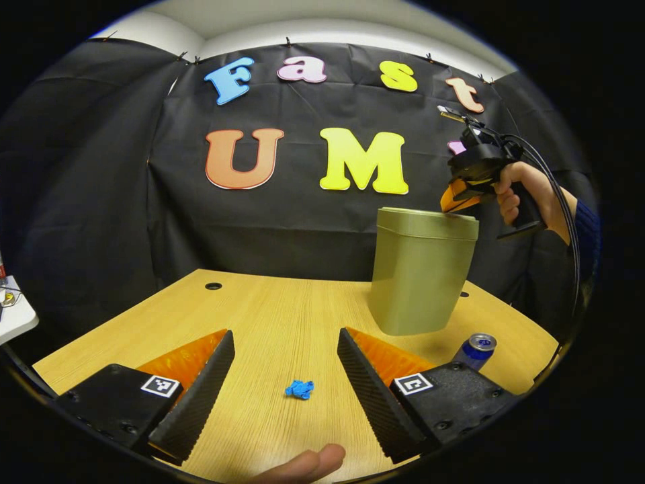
| the surface at column 200, row 147 vs the surface at column 256, row 330 closest | the surface at column 256, row 330 |
| range the surface at column 166, row 103 to the surface at column 200, row 147 | 468 mm |
| estimated 3D distance, the surface at column 393, row 120 to the surface at column 177, row 267 | 1251 mm |
| the surface at column 177, row 267 observed depth | 811 mm |
